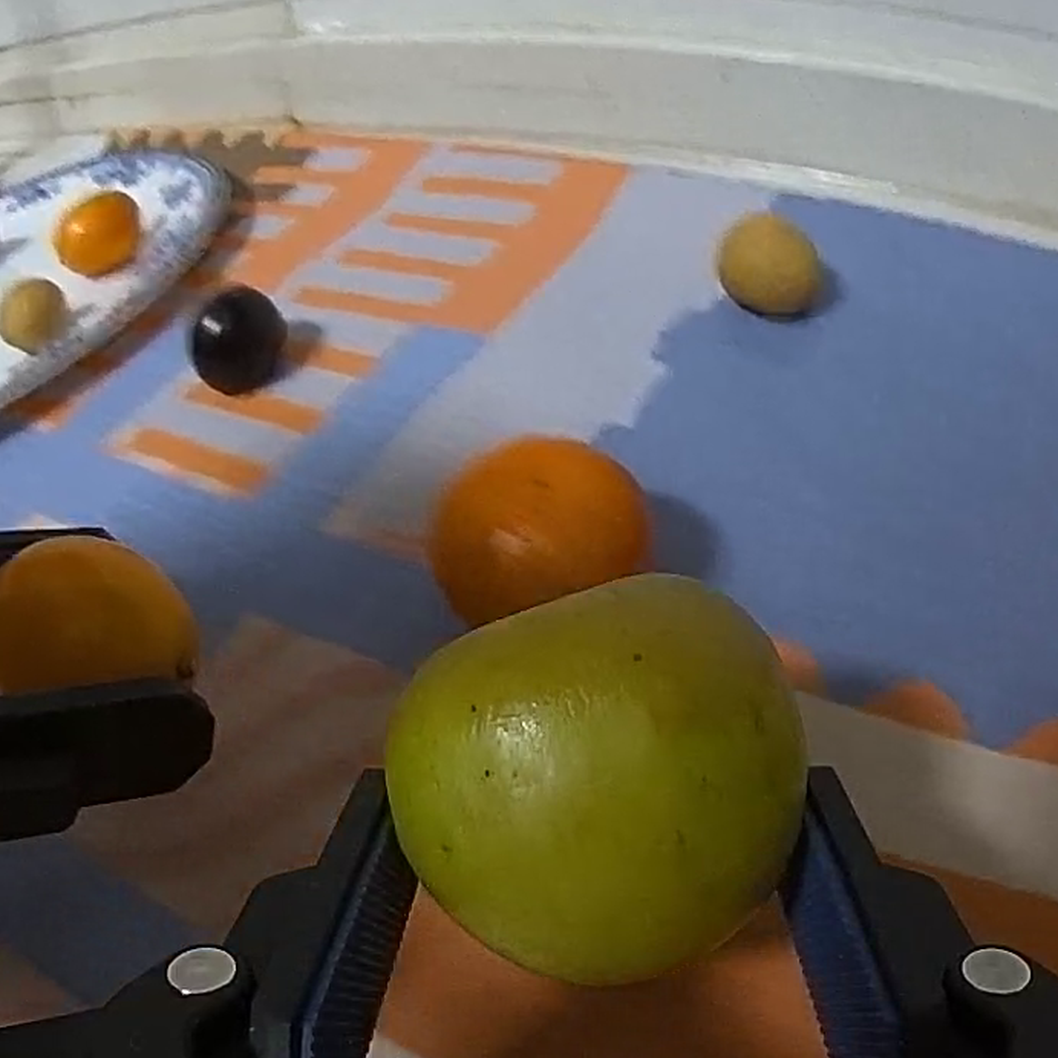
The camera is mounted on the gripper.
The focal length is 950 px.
In terms of actual size, which is smaller: the small dull yellow fruit at [764, 259] or the large green fruit at [594, 764]? -> the small dull yellow fruit
To get to the large green fruit at [594, 764] in this view, which way must the small dull yellow fruit at [764, 259] slide, left or right? -> left
With the large green fruit at [594, 764] as the destination, does the small dull yellow fruit at [764, 259] travel closer to the camera or farther from the camera? -> closer
I need the image direction: is the large green fruit at [594, 764] up or down from the small dull yellow fruit at [764, 259] in this shot? -> down
